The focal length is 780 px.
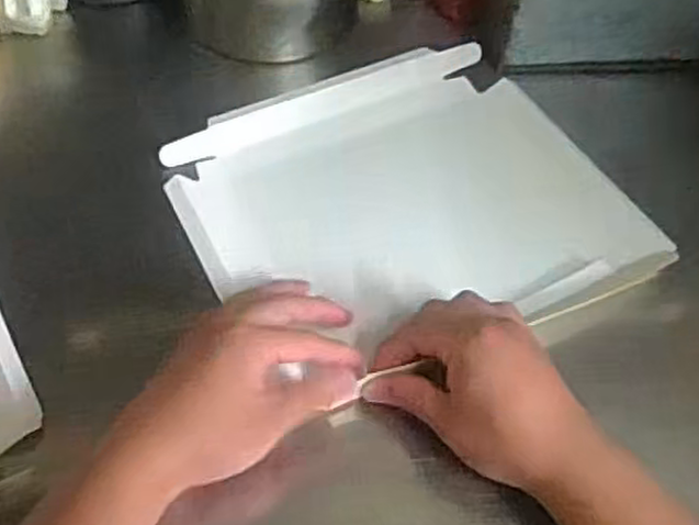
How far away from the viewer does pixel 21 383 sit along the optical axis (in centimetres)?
47.9

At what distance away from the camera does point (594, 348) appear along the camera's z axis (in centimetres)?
57.3

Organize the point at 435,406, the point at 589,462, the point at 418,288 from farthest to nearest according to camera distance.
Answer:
the point at 418,288, the point at 435,406, the point at 589,462

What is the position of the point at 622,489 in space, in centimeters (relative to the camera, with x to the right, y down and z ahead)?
(14.3, 11.9, 41.7)

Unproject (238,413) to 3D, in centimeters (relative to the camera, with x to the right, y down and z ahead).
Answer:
(-6.2, 8.4, 43.3)

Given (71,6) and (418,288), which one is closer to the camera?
(418,288)

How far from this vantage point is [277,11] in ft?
2.326

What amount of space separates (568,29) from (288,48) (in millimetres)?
255

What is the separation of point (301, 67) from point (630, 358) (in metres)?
0.405

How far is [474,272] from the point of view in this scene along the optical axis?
23.02 inches

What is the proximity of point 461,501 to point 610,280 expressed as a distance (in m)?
0.207

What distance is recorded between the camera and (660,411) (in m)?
0.570

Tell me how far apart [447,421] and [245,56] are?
433mm

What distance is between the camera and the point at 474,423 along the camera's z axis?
449 mm

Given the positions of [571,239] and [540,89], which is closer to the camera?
[571,239]

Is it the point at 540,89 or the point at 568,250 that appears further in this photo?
the point at 540,89

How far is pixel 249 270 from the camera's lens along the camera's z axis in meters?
0.550

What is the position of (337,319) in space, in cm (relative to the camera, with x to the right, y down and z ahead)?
(-0.8, 3.7, 51.5)

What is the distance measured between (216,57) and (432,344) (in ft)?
1.316

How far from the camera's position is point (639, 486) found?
1.371 feet

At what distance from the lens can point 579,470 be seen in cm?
42.2

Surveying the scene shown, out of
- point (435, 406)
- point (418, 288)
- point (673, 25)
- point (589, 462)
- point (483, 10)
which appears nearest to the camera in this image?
point (589, 462)

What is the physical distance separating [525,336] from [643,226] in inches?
8.23
